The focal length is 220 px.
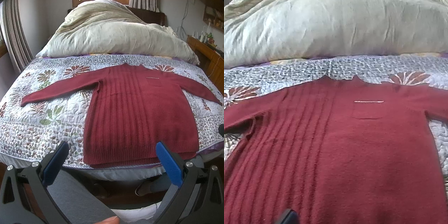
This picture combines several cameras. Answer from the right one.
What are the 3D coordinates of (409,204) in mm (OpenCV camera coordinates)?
(128, 164, 347)

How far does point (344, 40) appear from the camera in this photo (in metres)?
0.901

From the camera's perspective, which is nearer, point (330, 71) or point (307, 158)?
point (307, 158)

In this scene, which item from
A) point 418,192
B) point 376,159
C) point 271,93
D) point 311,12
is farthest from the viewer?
point 311,12

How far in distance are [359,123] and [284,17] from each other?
0.646 meters

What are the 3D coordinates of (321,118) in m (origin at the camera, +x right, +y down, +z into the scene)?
(-0.039, 0.016, 0.590)

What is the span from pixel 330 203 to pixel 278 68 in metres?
0.689

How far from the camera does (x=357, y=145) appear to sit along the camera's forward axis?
47.4cm

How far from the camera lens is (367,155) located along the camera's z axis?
0.446 m

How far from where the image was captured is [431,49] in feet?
2.928

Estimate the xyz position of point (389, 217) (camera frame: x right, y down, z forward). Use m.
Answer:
(0.088, 0.182, 0.337)

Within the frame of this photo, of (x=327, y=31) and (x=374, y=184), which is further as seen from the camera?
(x=327, y=31)

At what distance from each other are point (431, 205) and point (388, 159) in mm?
130

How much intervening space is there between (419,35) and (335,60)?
1.237 ft

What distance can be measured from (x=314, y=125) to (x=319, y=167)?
0.147 meters

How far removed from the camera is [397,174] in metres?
0.398

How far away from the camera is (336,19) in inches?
33.94

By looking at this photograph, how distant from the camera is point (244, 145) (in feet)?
1.710

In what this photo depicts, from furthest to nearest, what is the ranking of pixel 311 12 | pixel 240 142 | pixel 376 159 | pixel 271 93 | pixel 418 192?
pixel 311 12 → pixel 271 93 → pixel 240 142 → pixel 376 159 → pixel 418 192

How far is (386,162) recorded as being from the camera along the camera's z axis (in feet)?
1.388

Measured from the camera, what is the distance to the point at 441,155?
41.6 cm

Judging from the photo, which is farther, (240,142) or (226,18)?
(226,18)

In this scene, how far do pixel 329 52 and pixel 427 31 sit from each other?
43.5cm
